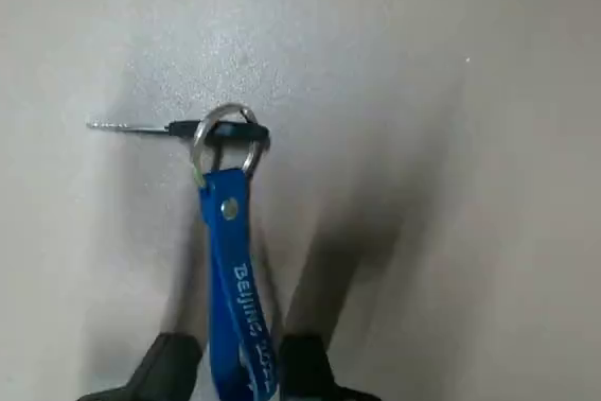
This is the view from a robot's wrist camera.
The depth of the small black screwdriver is 0.139m.
